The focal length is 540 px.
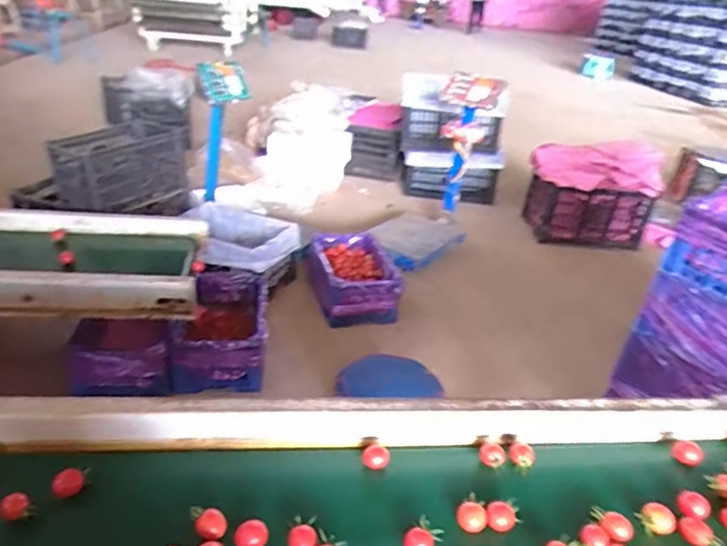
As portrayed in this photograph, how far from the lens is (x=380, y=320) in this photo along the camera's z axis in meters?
1.871

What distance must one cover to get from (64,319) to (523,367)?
1.424 metres

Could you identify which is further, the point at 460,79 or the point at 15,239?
the point at 460,79

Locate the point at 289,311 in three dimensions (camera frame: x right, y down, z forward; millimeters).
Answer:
(-258, 134, 1879)

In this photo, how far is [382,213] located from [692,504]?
7.633 ft

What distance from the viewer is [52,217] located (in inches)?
62.61

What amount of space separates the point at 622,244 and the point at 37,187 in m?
2.633

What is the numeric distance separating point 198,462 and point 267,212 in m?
2.083

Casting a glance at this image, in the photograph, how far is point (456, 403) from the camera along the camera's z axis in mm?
715

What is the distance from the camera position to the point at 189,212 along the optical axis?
2.087 meters

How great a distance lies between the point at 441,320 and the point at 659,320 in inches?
29.46

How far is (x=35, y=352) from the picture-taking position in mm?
1482

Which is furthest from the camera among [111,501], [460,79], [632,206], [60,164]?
[632,206]

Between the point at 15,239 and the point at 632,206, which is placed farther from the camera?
the point at 632,206

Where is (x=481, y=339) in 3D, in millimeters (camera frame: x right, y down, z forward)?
(414, 234, 1904)

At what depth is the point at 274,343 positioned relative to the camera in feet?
6.146

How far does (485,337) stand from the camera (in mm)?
1908

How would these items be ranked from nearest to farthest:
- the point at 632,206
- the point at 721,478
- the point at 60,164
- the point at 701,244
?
the point at 721,478 < the point at 701,244 < the point at 60,164 < the point at 632,206

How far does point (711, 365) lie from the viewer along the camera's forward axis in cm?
124.4

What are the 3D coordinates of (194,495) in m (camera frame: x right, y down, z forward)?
(-0.200, 0.262, 0.632)

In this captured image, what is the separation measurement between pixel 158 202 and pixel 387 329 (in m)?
0.955

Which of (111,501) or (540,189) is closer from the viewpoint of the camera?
(111,501)

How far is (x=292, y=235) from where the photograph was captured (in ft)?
6.336
